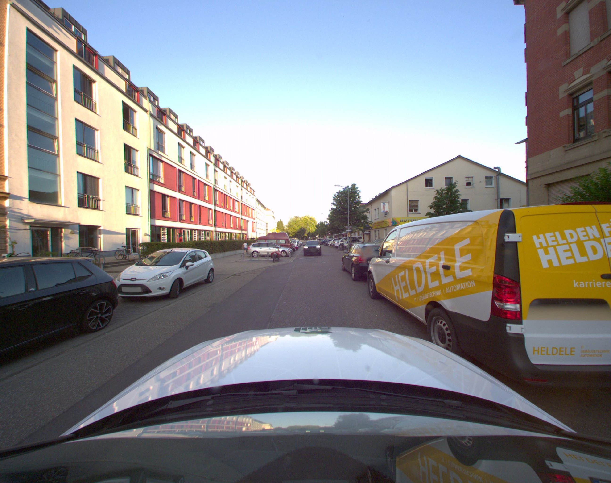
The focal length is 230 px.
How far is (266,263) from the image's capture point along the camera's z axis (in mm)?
15933

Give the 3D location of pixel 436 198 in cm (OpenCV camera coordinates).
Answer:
(1400, -456, 2518)

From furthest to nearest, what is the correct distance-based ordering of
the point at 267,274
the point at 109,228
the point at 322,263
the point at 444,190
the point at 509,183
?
the point at 509,183 → the point at 444,190 → the point at 109,228 → the point at 322,263 → the point at 267,274

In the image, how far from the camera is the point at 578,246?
2079 millimetres

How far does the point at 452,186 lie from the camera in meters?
24.7

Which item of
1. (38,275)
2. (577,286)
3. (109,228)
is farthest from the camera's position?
(109,228)

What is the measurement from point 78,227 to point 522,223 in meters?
21.9

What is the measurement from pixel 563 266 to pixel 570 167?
12.4 m

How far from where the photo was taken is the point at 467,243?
250cm

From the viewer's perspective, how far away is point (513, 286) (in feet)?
6.67

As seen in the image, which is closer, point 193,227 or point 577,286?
point 577,286

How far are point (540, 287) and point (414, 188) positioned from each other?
30.9 meters

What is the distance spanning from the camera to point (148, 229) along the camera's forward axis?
22.0 m

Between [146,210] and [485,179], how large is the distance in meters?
39.6

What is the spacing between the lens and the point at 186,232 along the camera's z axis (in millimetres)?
28955

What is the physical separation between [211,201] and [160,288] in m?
32.7

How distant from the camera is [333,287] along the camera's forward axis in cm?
744

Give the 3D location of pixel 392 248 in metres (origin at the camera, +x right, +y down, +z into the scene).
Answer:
(1.67, 0.17, 4.62)

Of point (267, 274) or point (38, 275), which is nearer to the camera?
point (38, 275)

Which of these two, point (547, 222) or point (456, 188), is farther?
point (456, 188)

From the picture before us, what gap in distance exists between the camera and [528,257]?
207 cm

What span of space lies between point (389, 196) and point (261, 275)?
82.2 feet

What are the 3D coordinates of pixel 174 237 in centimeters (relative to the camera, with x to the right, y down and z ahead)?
(-1578, -34, 2657)
